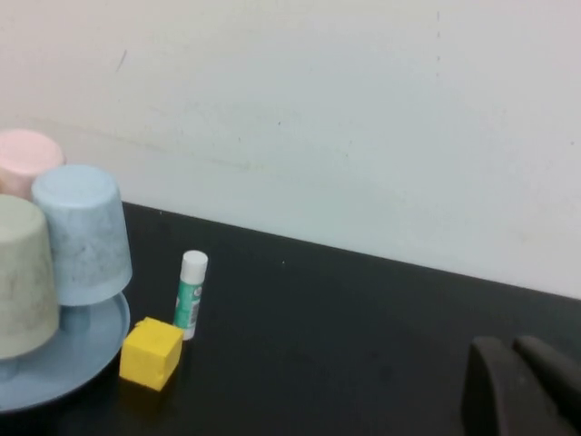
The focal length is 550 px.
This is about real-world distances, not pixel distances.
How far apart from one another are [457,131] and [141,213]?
338mm

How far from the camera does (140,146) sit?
57.4cm

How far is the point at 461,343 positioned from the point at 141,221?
0.341m

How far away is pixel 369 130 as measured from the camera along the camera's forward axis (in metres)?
0.554

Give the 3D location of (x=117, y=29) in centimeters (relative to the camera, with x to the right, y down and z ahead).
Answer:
(-15.6, -18.4, 51.9)

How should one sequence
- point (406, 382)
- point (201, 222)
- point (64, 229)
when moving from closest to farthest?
point (64, 229), point (406, 382), point (201, 222)

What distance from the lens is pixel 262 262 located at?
561mm

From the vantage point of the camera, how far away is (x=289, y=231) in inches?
24.25

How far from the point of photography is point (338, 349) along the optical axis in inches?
18.67

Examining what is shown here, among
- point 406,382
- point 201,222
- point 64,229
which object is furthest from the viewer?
point 201,222

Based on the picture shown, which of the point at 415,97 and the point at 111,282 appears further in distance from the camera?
the point at 415,97

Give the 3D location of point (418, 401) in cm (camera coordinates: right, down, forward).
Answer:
(10.8, 14.3, 44.4)

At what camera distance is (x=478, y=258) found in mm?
621

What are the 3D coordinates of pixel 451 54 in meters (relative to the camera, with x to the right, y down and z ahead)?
(0.156, -0.158, 0.513)

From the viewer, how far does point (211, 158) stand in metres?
0.577

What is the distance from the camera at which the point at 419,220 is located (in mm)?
602

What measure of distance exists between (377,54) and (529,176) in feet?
0.678

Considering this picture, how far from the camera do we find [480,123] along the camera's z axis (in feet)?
1.787

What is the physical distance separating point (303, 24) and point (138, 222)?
25.6cm

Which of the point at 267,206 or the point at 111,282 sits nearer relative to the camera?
the point at 111,282

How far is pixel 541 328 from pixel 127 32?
511mm

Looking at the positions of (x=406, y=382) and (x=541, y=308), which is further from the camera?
(x=541, y=308)

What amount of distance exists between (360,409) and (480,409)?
33.8cm
